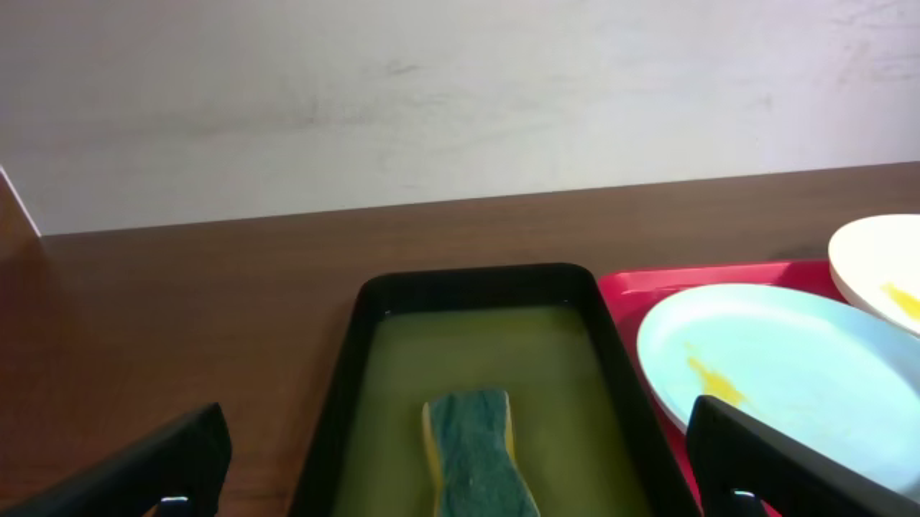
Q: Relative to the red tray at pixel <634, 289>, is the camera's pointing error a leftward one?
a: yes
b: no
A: a
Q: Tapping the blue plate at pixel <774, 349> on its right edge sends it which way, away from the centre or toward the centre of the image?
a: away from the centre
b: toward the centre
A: b
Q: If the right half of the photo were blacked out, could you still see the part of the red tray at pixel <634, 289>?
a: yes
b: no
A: b
